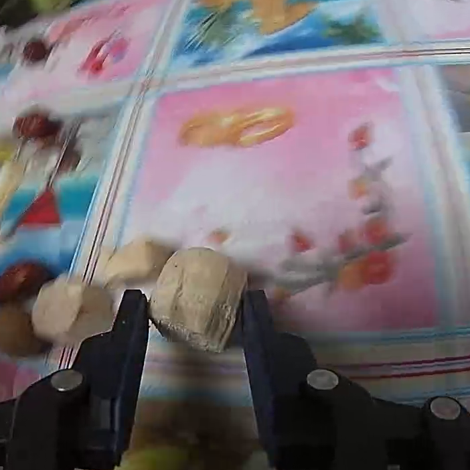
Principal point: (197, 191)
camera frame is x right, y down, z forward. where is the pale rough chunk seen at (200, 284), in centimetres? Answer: (0.2, 2.6, 11.7)
